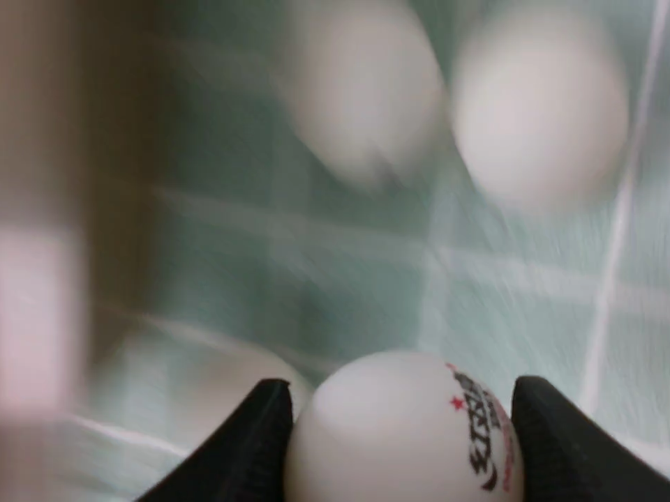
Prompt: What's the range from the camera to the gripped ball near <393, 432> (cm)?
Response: I'd say 9.2 centimeters.

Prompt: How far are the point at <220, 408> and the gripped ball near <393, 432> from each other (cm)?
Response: ~14.3 centimeters

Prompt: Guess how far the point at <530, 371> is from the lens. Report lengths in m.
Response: 0.192 meters from the camera.

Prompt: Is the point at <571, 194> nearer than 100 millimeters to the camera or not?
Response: nope

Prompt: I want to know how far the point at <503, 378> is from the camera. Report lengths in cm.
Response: Somewhere near 19.5 centimeters.

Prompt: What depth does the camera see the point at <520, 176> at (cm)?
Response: I'd estimate 18.5 centimeters.

